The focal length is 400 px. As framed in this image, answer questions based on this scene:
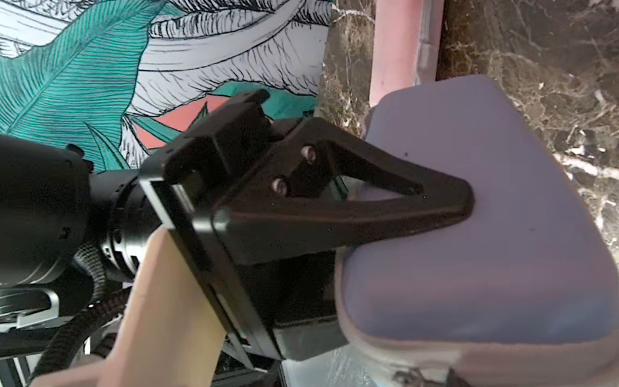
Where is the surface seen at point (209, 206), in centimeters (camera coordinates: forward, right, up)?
(13.9, -3.3, -0.4)

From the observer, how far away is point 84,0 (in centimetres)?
54.9

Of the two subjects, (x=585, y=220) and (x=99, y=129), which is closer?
(x=585, y=220)

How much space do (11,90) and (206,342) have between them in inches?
23.68

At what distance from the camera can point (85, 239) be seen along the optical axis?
0.20m

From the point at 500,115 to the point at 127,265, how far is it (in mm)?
178

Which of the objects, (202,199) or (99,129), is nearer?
(202,199)

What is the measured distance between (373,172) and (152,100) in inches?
23.34

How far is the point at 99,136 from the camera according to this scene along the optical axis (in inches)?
26.34

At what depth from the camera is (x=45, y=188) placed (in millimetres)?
172

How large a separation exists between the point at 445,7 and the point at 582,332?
326mm

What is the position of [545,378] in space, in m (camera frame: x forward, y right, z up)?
(0.095, 0.058, -0.042)

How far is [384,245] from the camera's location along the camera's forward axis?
0.12 meters

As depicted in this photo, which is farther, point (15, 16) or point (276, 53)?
point (276, 53)

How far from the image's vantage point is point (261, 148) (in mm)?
162

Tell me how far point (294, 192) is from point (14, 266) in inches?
4.61

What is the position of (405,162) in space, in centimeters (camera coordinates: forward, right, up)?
(14.0, 3.5, 1.0)

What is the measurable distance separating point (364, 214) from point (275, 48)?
0.59 metres

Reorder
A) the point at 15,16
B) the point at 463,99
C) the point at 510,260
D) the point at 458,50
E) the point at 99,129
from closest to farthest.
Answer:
1. the point at 510,260
2. the point at 463,99
3. the point at 458,50
4. the point at 15,16
5. the point at 99,129

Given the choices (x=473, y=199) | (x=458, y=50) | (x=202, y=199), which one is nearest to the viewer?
(x=473, y=199)

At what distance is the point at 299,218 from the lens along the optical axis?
12.9 centimetres

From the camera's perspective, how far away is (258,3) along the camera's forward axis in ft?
2.01

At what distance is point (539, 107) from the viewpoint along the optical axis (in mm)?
262
